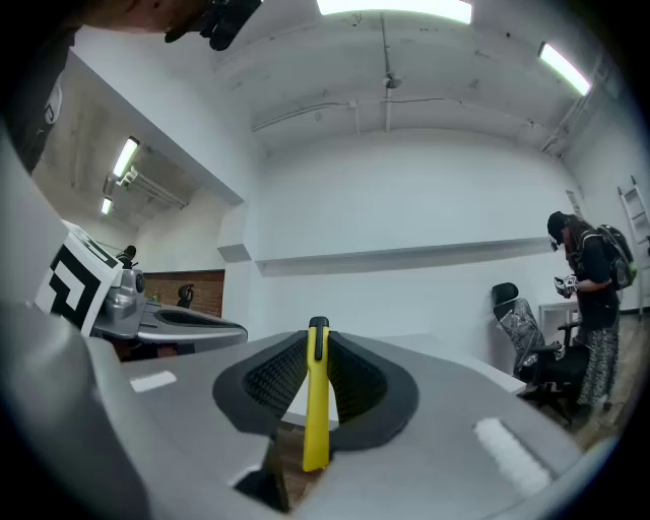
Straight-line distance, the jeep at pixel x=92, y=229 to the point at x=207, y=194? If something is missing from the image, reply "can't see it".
can't see it
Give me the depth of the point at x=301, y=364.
3.6 inches
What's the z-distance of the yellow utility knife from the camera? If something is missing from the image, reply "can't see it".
3.0 inches
